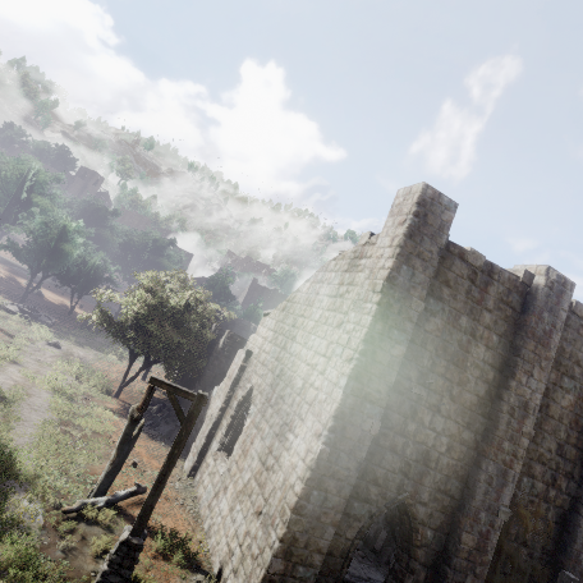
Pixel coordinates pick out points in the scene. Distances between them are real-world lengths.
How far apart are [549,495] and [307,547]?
814cm

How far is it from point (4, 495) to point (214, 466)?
7296 mm

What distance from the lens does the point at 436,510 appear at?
1193cm

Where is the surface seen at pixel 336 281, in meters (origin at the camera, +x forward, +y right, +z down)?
(14.29, 1.62, -0.41)

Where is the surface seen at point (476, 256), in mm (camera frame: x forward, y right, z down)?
(11976, 5531, -1099)

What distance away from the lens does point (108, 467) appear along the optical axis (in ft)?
46.3

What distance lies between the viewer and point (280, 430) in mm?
13381

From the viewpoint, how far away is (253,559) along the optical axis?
10.8 meters

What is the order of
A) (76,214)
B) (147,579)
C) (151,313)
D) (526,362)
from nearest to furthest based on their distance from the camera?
(147,579), (526,362), (151,313), (76,214)

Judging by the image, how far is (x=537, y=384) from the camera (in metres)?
12.4

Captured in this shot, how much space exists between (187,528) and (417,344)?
10096 millimetres

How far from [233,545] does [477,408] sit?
8.15 meters

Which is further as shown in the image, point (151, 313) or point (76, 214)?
point (76, 214)

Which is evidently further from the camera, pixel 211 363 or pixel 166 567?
pixel 211 363

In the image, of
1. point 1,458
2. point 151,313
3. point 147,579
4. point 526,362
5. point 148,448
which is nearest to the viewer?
point 147,579

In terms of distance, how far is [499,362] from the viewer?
12.4 m

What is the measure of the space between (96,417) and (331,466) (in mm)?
14887

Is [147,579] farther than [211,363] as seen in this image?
No

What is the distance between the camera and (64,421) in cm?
1884

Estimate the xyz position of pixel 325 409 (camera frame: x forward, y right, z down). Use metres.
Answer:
(10.84, 0.90, 2.96)

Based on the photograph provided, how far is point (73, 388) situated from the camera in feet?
77.5

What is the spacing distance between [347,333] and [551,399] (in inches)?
284

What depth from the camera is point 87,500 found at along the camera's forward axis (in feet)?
43.2
